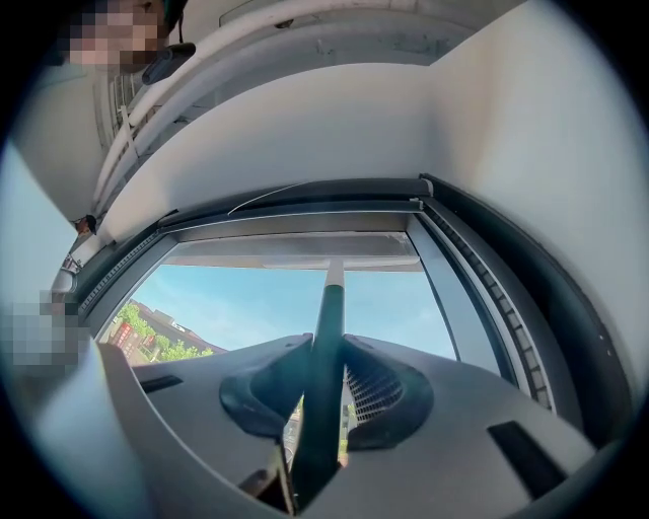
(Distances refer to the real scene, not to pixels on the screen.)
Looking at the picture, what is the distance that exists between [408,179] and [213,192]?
54.6 centimetres

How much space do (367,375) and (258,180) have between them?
46.4 cm

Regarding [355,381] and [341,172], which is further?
[341,172]

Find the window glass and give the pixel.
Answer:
(242,304)

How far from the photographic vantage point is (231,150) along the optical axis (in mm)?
318

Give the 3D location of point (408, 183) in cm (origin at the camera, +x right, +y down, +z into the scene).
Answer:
(15.2, -14.6, 25.1)

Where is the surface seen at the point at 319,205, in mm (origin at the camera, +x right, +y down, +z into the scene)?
(-13, -100, 263)

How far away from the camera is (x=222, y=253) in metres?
0.401

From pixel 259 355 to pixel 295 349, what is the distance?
0.023 metres

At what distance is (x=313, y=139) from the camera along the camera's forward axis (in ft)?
0.958

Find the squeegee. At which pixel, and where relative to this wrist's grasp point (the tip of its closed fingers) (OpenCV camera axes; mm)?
(331, 298), offset (10, -21, 23)

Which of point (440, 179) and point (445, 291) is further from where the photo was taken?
point (440, 179)

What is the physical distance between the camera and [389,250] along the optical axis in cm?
33.4

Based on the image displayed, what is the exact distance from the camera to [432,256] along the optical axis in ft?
0.645

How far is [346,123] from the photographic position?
0.857ft

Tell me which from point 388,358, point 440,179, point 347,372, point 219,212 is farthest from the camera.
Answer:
point 219,212

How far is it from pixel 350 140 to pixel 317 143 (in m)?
0.073

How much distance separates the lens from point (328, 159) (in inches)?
12.57

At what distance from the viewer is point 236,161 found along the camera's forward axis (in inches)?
13.30
